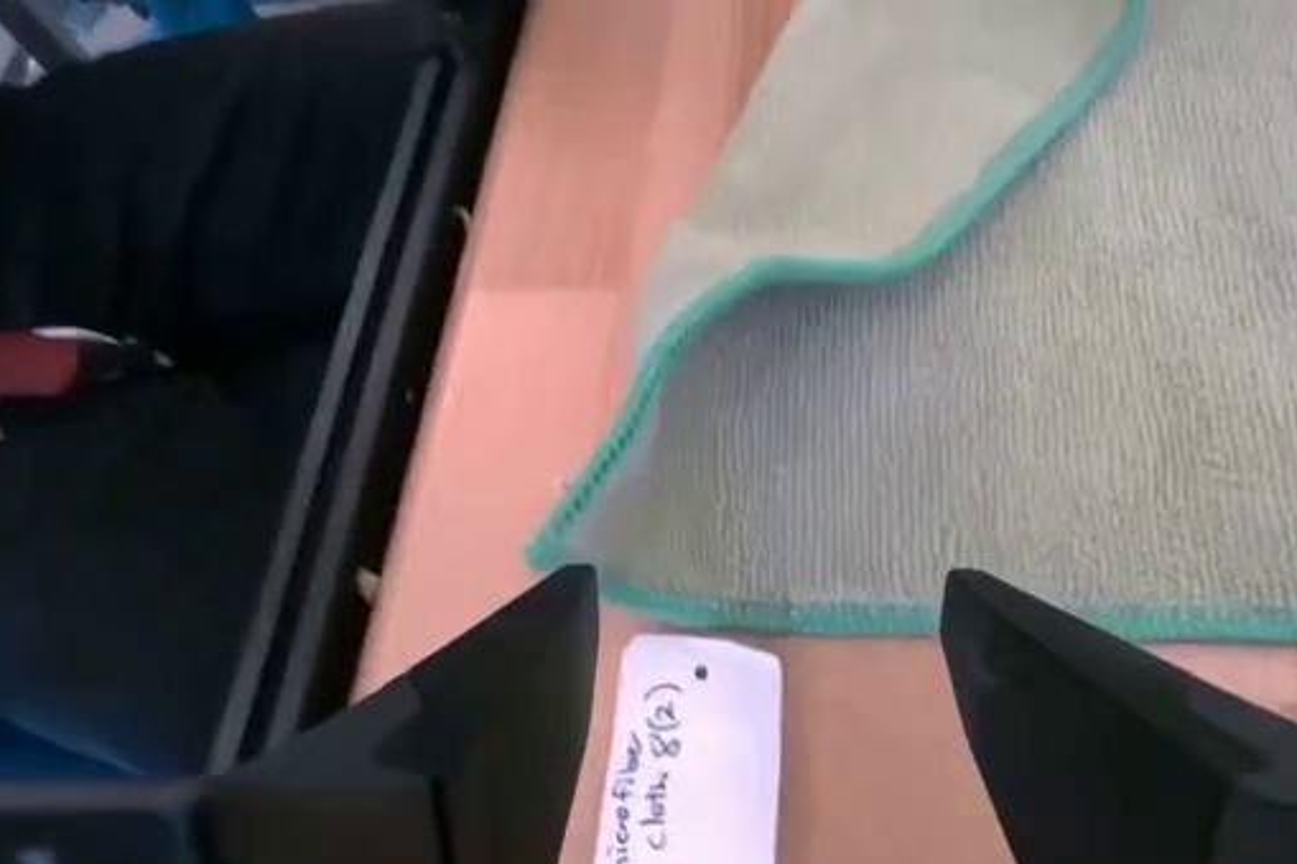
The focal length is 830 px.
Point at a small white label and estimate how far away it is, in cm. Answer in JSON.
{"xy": [689, 770], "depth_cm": 16.5}
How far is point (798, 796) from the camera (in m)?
0.159
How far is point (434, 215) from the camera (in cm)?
23.0
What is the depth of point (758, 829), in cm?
15.8
